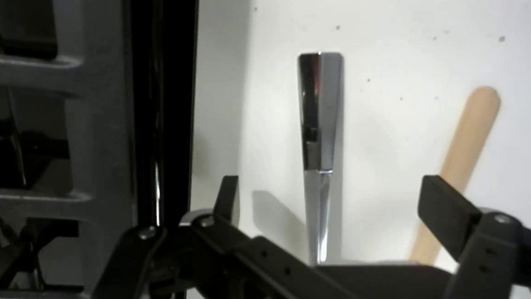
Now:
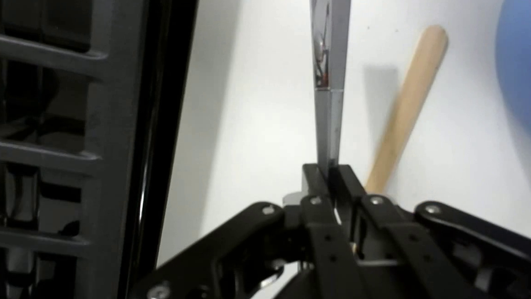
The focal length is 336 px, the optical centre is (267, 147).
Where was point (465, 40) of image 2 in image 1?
[521, 99]
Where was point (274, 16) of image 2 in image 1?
[286, 100]
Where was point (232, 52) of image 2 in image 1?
[241, 144]
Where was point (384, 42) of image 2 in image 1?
[422, 113]
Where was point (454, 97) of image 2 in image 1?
[508, 163]
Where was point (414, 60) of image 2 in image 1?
[459, 128]
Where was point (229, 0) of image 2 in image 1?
[230, 88]
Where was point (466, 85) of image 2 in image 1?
[523, 148]
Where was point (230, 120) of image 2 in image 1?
[246, 214]
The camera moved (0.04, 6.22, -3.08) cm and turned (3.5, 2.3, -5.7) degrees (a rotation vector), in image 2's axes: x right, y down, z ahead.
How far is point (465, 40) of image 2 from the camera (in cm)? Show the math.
Match in image 1: (521, 99)
Lens distortion: small
Corrected for the turn = (521, 99) rotated by (-3.5, -2.3, 5.7) degrees = (502, 145)
Parallax in y = 145 - 40 = 105 px
Pixels from centre = 145 - 147 = -2 px
Depth = (focal length × move down - pixels from centre × move ahead) / parallax = (336 × 6.22 - (-2) × (-3.08)) / 105 = (2089.92 - 6.16) / 105 = 2083.76 / 105 = 19.8 cm
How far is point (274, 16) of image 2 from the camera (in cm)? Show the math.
Match in image 1: (286, 100)
Lens distortion: small
Corrected for the turn = (286, 100) rotated by (-3.5, -2.3, 5.7) degrees = (276, 122)
Parallax in y = 122 - 16 = 106 px
Pixels from centre = 122 - 147 = -25 px
Depth = (focal length × move down - pixels from centre × move ahead) / parallax = (336 × 6.22 - (-25) × (-3.08)) / 106 = (2089.92 - 77) / 106 = 2012.92 / 106 = 19.0 cm
